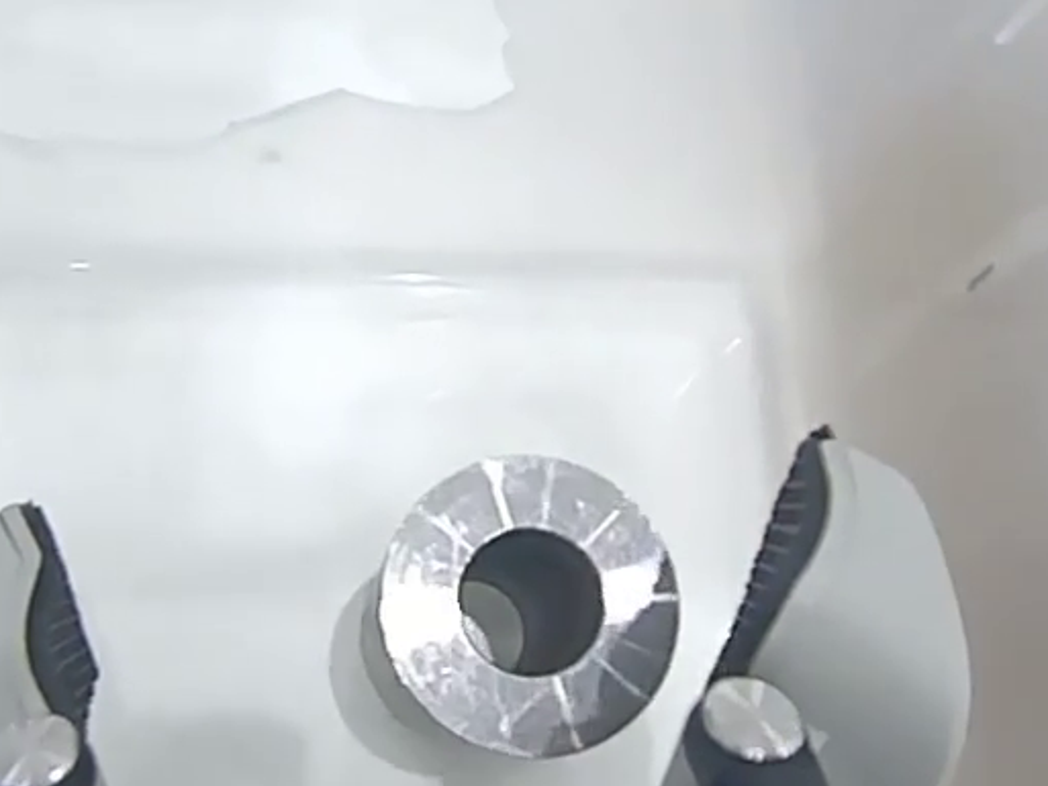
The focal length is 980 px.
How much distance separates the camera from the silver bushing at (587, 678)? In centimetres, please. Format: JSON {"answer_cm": 11.9}
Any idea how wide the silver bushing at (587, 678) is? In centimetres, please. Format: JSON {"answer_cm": 3.8}
